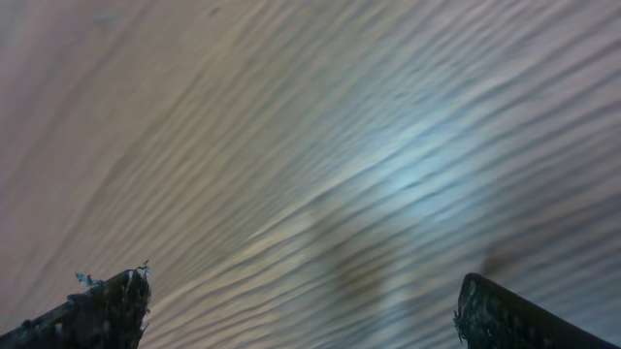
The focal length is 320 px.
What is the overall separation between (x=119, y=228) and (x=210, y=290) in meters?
0.105

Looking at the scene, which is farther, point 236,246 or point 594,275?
point 236,246

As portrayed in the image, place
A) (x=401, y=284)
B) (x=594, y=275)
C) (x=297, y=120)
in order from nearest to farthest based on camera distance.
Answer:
(x=594, y=275)
(x=401, y=284)
(x=297, y=120)

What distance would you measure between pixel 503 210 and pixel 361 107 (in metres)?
0.080

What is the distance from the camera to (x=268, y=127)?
190mm

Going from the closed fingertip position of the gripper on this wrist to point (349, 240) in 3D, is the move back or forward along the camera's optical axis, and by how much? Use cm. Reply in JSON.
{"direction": "forward", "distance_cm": 6.9}

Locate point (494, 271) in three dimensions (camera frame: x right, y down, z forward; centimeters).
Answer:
(8.0, 4.3, 13.3)

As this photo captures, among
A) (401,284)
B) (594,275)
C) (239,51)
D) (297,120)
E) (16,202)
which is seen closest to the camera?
(594,275)

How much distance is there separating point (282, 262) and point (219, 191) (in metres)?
0.063

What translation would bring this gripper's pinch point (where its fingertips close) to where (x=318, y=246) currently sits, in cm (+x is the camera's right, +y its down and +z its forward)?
(0.6, 0.6, 7.7)

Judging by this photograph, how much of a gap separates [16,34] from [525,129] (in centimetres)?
49.2

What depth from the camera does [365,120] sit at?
162mm

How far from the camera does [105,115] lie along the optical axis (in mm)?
268

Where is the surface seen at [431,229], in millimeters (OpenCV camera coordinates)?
(57, 26, 146)

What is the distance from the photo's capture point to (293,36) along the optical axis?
183mm

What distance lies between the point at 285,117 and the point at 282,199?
4.7 centimetres

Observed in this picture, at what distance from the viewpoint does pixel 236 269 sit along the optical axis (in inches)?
7.77

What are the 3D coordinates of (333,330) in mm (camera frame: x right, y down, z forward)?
(13, 84, 166)

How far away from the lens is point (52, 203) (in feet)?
0.998

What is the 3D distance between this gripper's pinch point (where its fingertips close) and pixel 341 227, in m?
0.074

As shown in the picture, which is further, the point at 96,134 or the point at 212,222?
the point at 96,134

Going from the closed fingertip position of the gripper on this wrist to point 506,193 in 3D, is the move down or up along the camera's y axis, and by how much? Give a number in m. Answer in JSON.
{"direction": "up", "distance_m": 0.026}

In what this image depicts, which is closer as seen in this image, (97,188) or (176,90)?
(176,90)

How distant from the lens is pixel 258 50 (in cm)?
19.4

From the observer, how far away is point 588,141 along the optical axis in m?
0.120

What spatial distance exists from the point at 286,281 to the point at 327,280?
2.6cm

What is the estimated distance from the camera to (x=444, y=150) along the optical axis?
144mm
